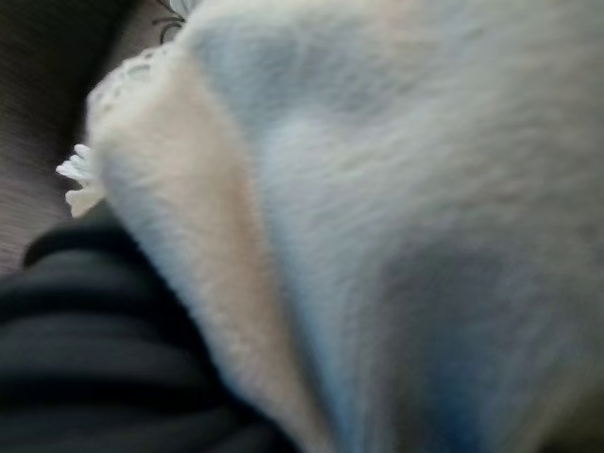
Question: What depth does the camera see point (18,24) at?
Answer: 501mm

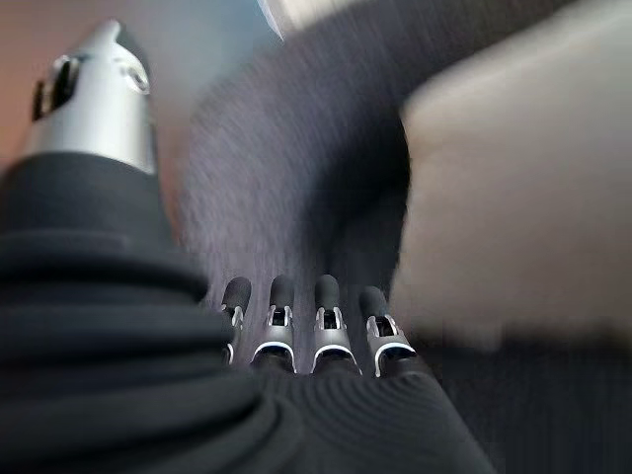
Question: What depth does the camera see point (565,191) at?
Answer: 283mm

